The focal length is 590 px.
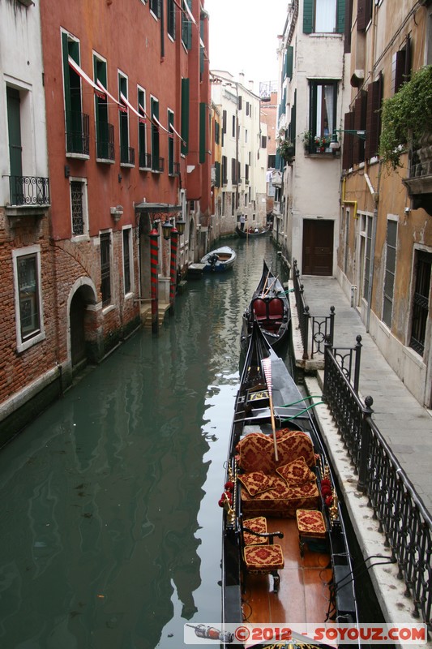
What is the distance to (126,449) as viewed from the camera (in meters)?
7.27

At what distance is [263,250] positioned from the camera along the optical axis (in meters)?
32.2

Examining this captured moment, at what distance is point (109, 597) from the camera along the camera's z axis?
4.54 meters

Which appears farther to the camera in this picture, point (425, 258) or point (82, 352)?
point (82, 352)

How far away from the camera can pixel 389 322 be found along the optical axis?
852 centimetres

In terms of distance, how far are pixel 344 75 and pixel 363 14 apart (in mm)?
5255

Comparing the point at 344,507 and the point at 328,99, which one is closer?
the point at 344,507

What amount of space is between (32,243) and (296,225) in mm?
10779

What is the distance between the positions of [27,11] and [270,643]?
285 inches

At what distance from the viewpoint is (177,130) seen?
17.8 m

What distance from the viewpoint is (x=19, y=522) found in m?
5.59

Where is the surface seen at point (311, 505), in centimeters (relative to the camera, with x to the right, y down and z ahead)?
(76, 143, 468)

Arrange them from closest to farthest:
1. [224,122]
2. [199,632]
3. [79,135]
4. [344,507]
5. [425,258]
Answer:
[199,632], [344,507], [425,258], [79,135], [224,122]

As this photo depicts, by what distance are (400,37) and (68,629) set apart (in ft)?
25.5

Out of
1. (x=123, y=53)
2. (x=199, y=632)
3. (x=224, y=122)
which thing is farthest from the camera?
(x=224, y=122)

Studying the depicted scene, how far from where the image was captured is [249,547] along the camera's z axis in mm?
4074

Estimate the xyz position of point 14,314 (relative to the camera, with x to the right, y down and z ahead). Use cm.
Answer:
(-240, -12, 704)

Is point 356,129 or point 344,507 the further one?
point 356,129

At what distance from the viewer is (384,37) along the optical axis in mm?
9102

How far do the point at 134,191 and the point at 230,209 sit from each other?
2787 cm

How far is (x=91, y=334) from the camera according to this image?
33.4 feet

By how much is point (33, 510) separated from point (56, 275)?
3586 mm

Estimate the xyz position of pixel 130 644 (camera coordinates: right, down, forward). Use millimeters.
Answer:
(-598, 2224, 4105)
